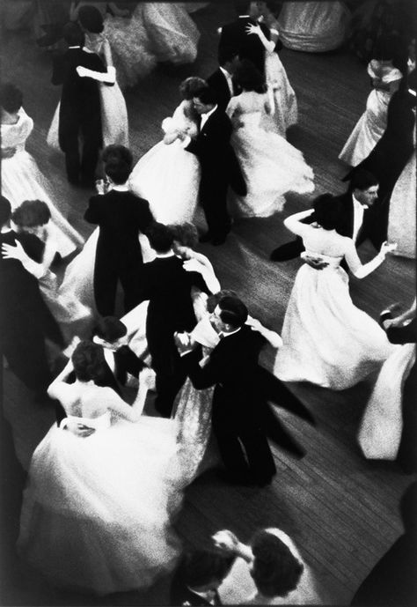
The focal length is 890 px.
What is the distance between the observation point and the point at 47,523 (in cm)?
385

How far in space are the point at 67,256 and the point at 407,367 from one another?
7.06 feet

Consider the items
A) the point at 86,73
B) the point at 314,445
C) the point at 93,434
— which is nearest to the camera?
the point at 93,434

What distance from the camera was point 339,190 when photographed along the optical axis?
230 inches

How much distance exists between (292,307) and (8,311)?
1494 mm

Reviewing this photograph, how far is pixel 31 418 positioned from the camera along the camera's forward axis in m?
4.42

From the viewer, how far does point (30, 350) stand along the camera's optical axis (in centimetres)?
442

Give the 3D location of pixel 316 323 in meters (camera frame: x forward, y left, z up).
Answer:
(4.70, -0.57, -0.11)

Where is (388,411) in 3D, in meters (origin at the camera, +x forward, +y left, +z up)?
(4.33, -0.88, -0.53)

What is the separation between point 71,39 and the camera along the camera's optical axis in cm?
538

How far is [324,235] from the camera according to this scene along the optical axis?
4367mm

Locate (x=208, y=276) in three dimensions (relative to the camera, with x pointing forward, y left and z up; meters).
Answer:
(4.41, 0.00, 0.14)

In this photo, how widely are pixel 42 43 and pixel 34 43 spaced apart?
331mm

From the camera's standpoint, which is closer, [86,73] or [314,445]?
[314,445]

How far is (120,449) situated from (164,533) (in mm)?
457

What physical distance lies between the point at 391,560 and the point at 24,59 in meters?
4.03

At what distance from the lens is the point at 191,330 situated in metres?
4.33

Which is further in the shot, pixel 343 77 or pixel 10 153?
pixel 343 77

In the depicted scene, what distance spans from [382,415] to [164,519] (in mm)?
1186

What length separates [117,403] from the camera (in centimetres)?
370

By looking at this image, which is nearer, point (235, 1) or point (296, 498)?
point (296, 498)

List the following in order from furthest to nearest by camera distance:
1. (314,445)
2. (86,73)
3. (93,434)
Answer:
(86,73), (314,445), (93,434)

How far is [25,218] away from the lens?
4289 millimetres
